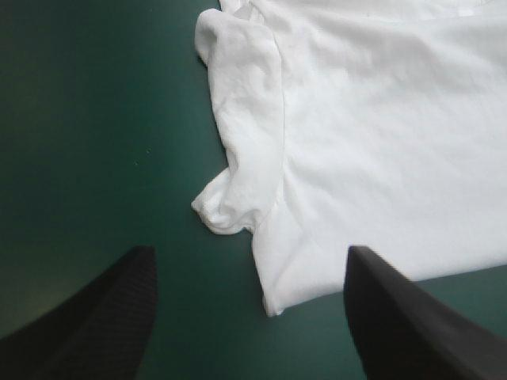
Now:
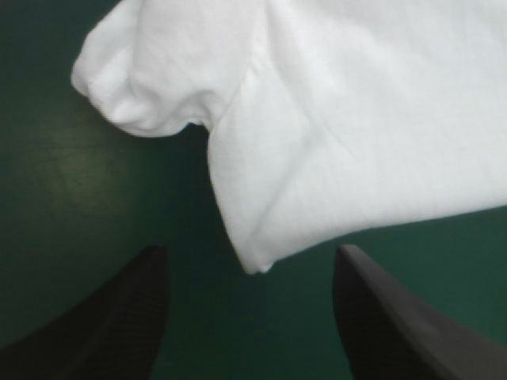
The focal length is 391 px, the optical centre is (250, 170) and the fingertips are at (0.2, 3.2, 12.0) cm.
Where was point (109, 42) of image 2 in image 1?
[215, 187]
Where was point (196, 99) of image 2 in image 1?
[250, 213]
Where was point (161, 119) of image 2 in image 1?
[232, 222]
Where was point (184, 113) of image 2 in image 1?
[243, 221]
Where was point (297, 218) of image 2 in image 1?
[296, 281]
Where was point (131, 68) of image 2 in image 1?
[223, 199]
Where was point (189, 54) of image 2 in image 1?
[250, 193]
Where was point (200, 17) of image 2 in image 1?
[256, 179]
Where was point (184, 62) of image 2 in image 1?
[248, 196]
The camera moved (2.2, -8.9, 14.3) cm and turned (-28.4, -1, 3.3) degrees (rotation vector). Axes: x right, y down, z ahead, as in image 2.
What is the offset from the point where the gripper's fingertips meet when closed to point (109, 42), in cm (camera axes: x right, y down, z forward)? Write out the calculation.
Match in image 1: (215, 187)
Lens distortion: small
Corrected for the turn = (215, 187) rotated by (28.4, 1, -3.3) degrees = (214, -18)
Parallax in x = 214 - 109 = 105 px
Pixels from centre = 214 - 250 = -36 px
Depth = (focal length * move right - pixels from centre * move ahead) / parallax = (391 * 2.2 - (-36) * 14.3) / 105 = (860.2 - (-514.8)) / 105 = 1375 / 105 = 13.1 cm
Right of the camera = (x - centre x) * depth / focal length = (109 - 250) * 13.1 / 391 = -4.7 cm
Down from the camera = (y - centre y) * depth / focal length = (42 - 170) * 13.1 / 391 = -4.3 cm
Offset = (right, down, depth) - fingertips = (-4.7, -4.3, 13.1) - (0.2, 3.2, 12.0) = (-4.9, -7.5, 1.1) cm
Between the fingers? no
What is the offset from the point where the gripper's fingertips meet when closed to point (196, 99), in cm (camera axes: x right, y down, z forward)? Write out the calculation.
Match in image 1: (250, 213)
Lens distortion: small
Corrected for the turn = (250, 213) rotated by (28.4, 1, -3.3) degrees = (254, 11)
Parallax in y = 11 - 99 = -88 px
Pixels from centre = 11 - 170 = -159 px
Depth = (focal length * move down - pixels from centre * move ahead) / parallax = (391 * (-8.9) - (-159) * 14.3) / (-88) = (-3479.9 - (-2273.7)) / (-88) = -1206.2 / (-88) = 13.7 cm
Right of the camera = (x - centre x) * depth / focal length = (196 - 250) * 13.7 / 391 = -1.9 cm
Down from the camera = (y - centre y) * depth / focal length = (99 - 170) * 13.7 / 391 = -2.5 cm
Offset = (right, down, depth) - fingertips = (-1.9, -2.5, 13.7) - (0.2, 3.2, 12.0) = (-2.1, -5.7, 1.7) cm
Between the fingers? no
